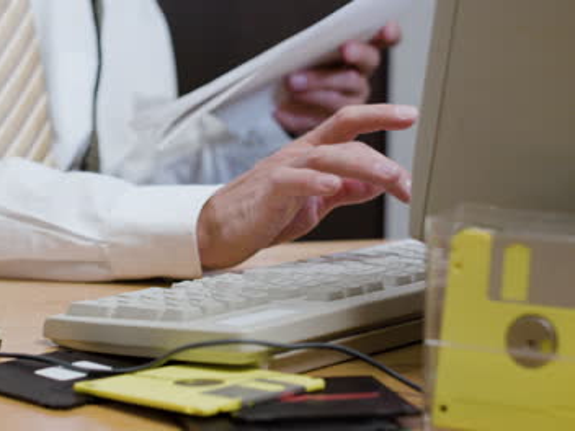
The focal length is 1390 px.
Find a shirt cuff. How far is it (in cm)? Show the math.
Location: (157, 232)
Endpoints: (115, 275), (203, 186)
Apparent span = √((203 − 115)² + (275 − 186)²) = 125 px
Physical span ≈ 9.9 cm
Distance = focal length × physical span / apparent span = 1390 × 9.9 / 125 = 110.1 cm
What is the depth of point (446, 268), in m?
0.652
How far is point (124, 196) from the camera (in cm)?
114.8
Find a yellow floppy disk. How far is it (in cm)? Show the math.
Location: (200, 389)
Endpoints: (75, 389), (324, 386)
Apparent span = √((324 − 75)² + (389 − 386)²) = 249 px
Physical span ≈ 12.3 cm
Distance = focal length × physical span / apparent span = 1390 × 12.3 / 249 = 68.7 cm
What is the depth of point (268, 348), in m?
0.722
